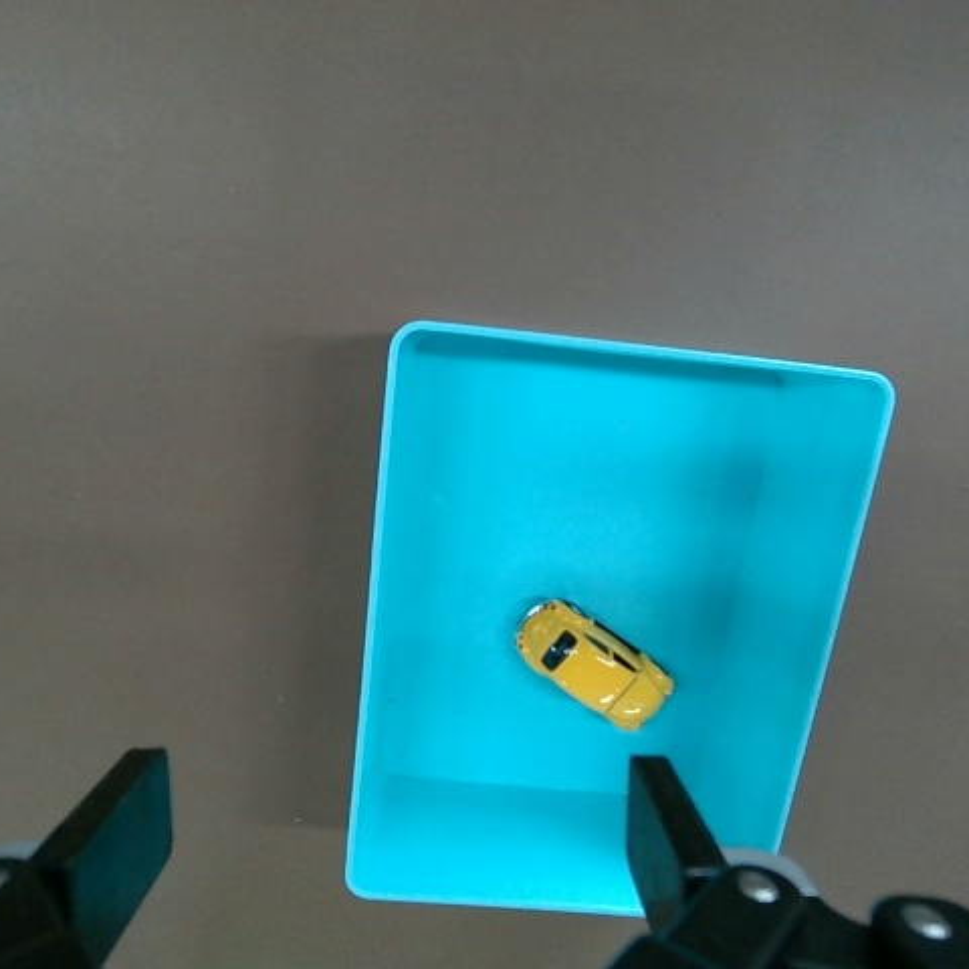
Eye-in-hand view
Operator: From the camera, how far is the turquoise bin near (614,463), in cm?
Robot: Approx. 48.2 cm
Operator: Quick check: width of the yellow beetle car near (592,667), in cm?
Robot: Approx. 4.6 cm
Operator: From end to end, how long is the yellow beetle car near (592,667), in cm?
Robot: Approx. 10.2 cm
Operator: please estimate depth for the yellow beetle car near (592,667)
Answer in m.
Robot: Approx. 0.479 m
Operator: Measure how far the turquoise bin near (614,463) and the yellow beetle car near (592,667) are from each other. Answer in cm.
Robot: Approx. 12.6 cm
